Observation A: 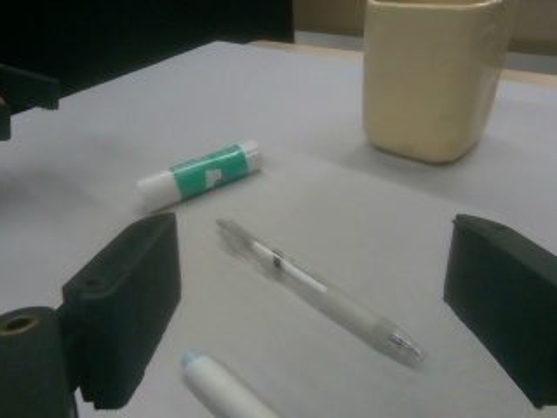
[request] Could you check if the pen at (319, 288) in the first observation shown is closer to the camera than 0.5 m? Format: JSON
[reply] {"result": true}
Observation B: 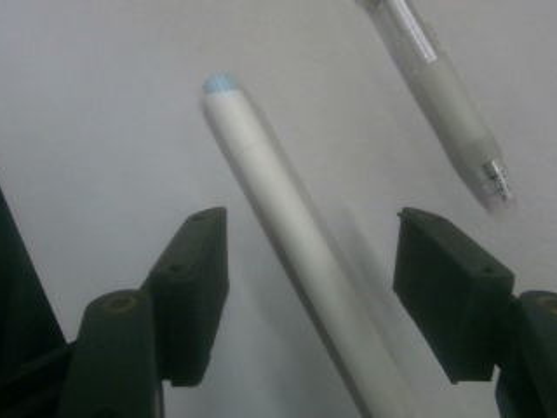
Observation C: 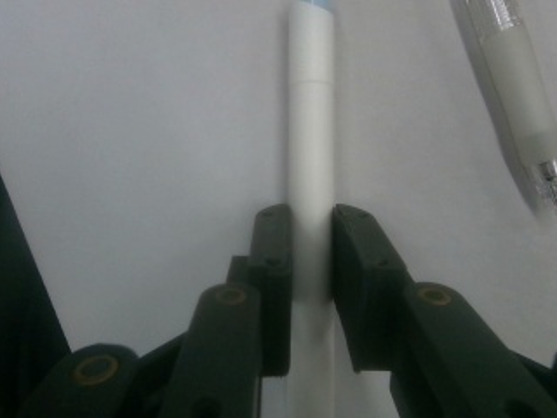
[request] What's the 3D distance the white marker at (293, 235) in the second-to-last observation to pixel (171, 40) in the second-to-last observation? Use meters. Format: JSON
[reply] {"result_m": 0.085}
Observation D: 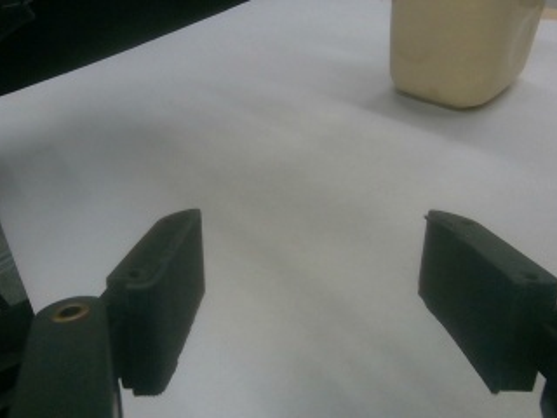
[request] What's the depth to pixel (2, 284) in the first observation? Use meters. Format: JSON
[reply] {"result_m": 0.236}
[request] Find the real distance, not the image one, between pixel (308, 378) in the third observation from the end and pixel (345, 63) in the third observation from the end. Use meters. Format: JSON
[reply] {"result_m": 0.109}
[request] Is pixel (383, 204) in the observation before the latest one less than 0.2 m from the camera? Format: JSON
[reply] {"result": true}
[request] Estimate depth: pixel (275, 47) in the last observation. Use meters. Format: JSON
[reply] {"result_m": 0.430}
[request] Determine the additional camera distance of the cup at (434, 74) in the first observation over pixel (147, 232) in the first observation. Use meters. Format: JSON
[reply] {"result_m": 0.162}
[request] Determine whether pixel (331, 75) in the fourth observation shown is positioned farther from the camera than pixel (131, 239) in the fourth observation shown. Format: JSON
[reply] {"result": true}
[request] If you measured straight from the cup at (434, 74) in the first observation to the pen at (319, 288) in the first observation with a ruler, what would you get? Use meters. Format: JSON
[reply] {"result_m": 0.164}
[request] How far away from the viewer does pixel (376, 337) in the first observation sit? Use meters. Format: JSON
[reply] {"result_m": 0.176}
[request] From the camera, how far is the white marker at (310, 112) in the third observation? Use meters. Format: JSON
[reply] {"result_m": 0.107}
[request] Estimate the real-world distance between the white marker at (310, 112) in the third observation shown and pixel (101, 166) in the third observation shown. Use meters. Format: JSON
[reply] {"result_m": 0.063}
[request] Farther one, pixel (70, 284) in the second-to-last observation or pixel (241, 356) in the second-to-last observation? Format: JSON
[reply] {"result": "pixel (70, 284) in the second-to-last observation"}
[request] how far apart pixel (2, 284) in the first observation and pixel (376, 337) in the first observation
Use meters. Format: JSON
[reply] {"result_m": 0.228}
